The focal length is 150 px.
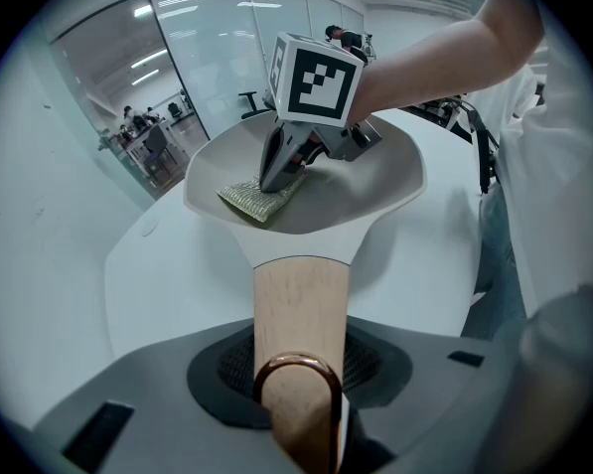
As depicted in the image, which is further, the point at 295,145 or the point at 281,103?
the point at 295,145

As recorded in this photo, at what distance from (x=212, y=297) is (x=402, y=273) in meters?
0.25

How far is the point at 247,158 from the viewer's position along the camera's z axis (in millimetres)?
258

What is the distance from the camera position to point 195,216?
0.837ft

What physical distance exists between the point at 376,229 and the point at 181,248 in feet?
1.03

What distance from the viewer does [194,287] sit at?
181 millimetres

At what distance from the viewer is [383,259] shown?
17.6 centimetres

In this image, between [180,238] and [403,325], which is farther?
[180,238]

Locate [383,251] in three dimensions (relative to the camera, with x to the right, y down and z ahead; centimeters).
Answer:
(11.5, 1.9, 18.1)

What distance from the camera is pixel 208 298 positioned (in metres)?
0.17

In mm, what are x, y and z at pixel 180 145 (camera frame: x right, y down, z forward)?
(-2809, -2249, 2785)

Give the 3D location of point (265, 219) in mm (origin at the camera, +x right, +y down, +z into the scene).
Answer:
(-44, -26, 209)

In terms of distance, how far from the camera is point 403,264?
169 millimetres

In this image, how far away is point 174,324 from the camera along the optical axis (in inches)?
6.07

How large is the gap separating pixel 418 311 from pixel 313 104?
0.790ft

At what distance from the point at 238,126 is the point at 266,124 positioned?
0.176ft

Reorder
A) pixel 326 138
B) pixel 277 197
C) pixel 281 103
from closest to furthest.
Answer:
pixel 281 103, pixel 326 138, pixel 277 197

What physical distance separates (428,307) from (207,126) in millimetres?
2320

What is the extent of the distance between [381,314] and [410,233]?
0.13 meters

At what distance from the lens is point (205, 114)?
1.34 metres

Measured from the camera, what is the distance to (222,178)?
0.752 feet

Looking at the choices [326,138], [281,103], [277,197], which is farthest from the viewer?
[277,197]
